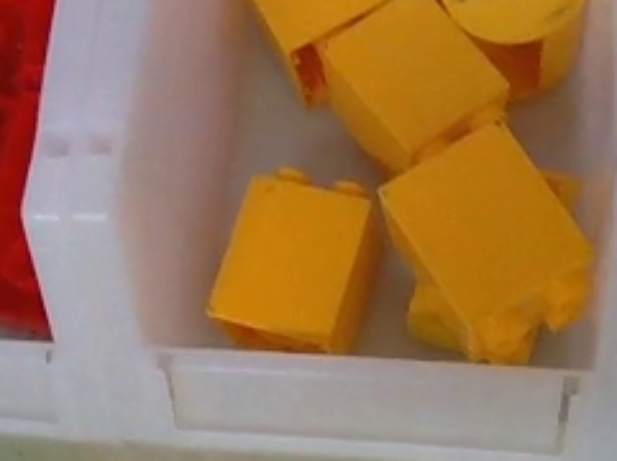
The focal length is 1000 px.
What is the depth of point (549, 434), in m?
0.22
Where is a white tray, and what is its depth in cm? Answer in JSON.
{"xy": [359, 400], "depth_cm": 22.7}
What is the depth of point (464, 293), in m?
0.21
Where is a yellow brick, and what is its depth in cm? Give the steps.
Pixel: (410, 131)
Edge pixels: (343, 122), (469, 43)
Size in the image = √((469 − 343)² + (122 − 43)²) = 149 px
True size ≈ 3.8 cm
Depth = focal length × true size / size in the image = 1000 × 3.8 / 149 = 25.5 cm
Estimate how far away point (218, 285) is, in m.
0.25
